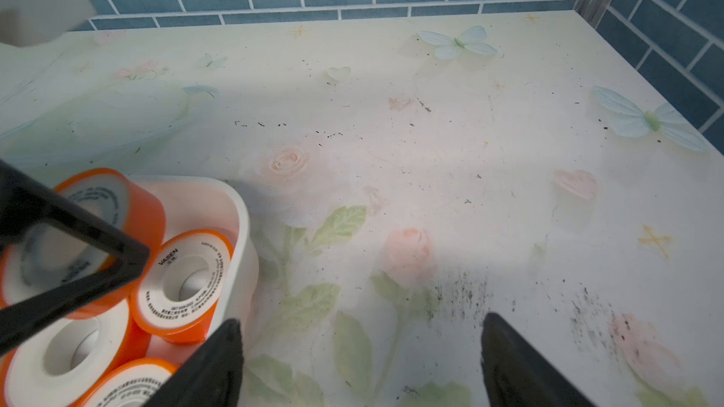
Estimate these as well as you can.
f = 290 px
Depth-wise, along the approach, the white-faced orange spool near column 176, row 294 lies in front of the fingers by eight centimetres.
Relative to where the gripper currently aims, the orange-rimmed spool near column 127, row 387 lies thirteen centimetres to the left and nine centimetres down.
The orange-rimmed spool near column 127, row 387 lies ahead of the gripper tips, along the gripper axis, by three centimetres.
Relative to the jaws, the side-to-side position of the white-faced orange spool near column 176, row 294 is thirteen centimetres to the left.
